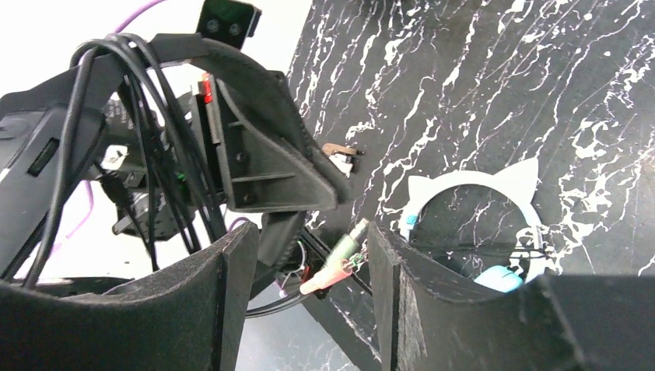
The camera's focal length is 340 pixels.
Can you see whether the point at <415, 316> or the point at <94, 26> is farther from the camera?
the point at <94, 26>
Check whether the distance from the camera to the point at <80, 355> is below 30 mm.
nope
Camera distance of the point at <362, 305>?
~555 mm
